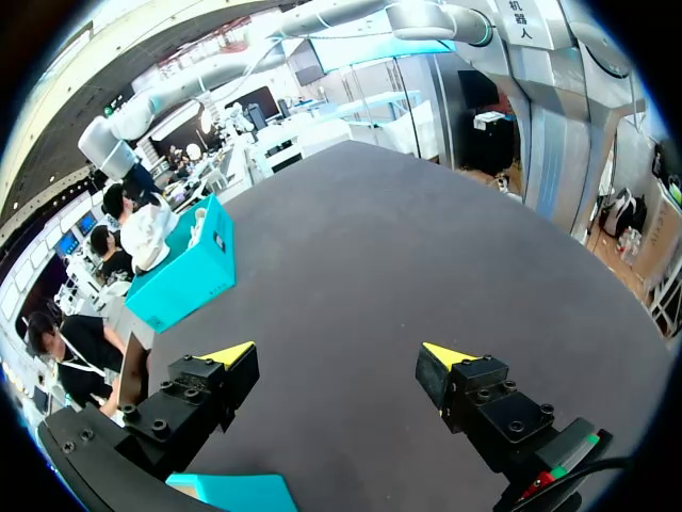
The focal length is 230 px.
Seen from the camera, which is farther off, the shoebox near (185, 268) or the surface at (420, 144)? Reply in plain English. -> Of the shoebox near (185, 268) and the surface at (420, 144), the one farther from the camera is the surface at (420, 144).
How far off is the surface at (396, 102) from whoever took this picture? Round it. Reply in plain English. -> In this image, the depth of the surface at (396, 102) is roughly 234 cm.
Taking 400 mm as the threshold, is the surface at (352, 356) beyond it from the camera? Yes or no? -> no
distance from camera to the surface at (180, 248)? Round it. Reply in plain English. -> Measured from the camera, the surface at (180, 248) is 70 cm away.
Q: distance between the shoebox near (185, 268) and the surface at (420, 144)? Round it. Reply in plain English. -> The direct distance between the shoebox near (185, 268) and the surface at (420, 144) works out to 209 cm.
